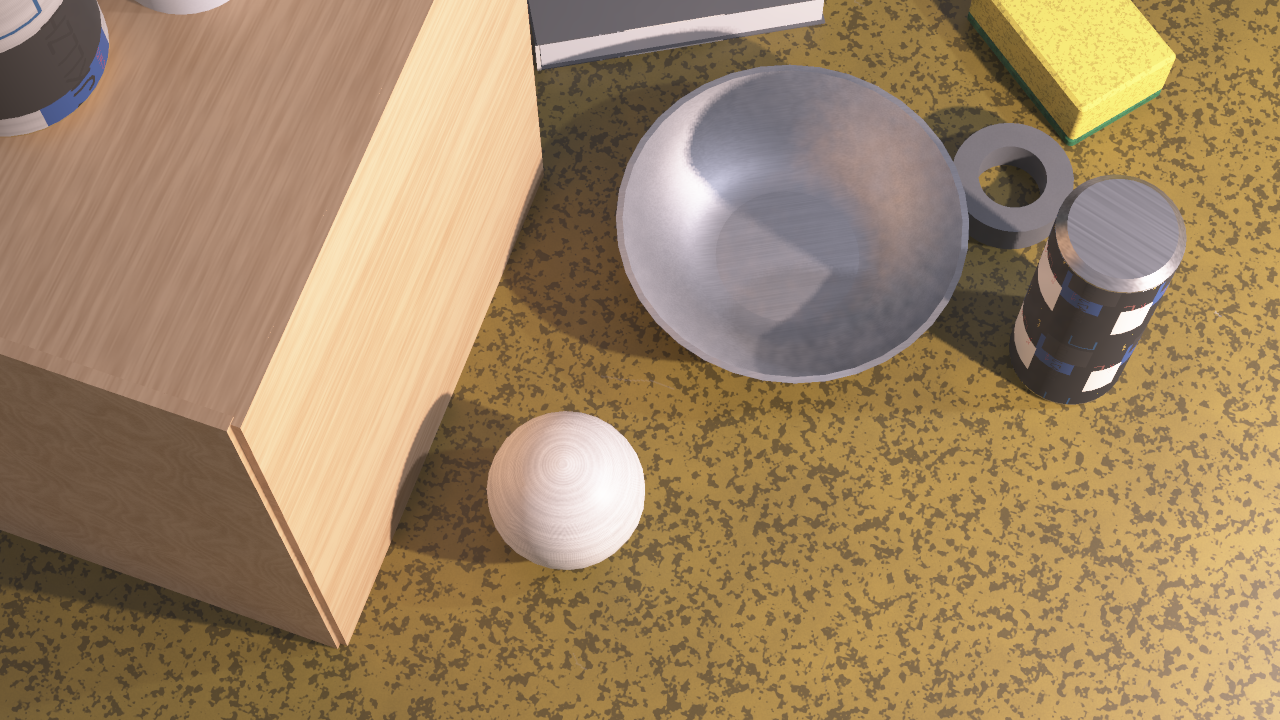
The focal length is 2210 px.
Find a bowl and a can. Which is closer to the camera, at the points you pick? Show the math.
Bowl: at (792, 224), depth ≈ 103.8 cm
Can: at (1096, 287), depth ≈ 88.8 cm
Comparison: 88.8 < 103.8
Answer: can
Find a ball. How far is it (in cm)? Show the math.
Position in the image: (566, 490)
Edges: (510, 546), (621, 434)
Span in the image = √((621 - 510)² + (546 - 434)²) = 158 px
Physical span ≈ 6.7 cm
Distance = focal length · physical span / span in the image = 2210 · 6.7 / 158 = 93.7 cm
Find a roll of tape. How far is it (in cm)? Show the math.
Position in the image: (1024, 156)
Edges: (1004, 123), (1029, 245)
Span in the image = √((1029 - 1004)² + (245 - 123)²) = 125 px
Physical span ≈ 6.0 cm
Distance = focal length · physical span / span in the image = 2210 · 6.0 / 125 = 106.1 cm
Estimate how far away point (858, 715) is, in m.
0.953
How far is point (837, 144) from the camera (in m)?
1.040
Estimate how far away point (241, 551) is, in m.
0.859
